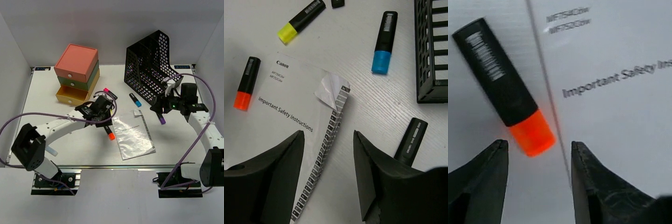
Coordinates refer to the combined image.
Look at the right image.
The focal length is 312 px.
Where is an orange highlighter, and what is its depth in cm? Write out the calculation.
Location: (505, 86)
Edge pixels: (466, 25), (543, 152)
Size in pixels = sqrt((543 - 466)^2 + (152 - 25)^2) = 149 px
True size ≈ 10.5 cm
Depth = focal length * true size / size in pixels = 312 * 10.5 / 149 = 22.0 cm
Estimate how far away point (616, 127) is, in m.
0.260
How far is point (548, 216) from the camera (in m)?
0.280
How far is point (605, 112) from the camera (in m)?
0.252
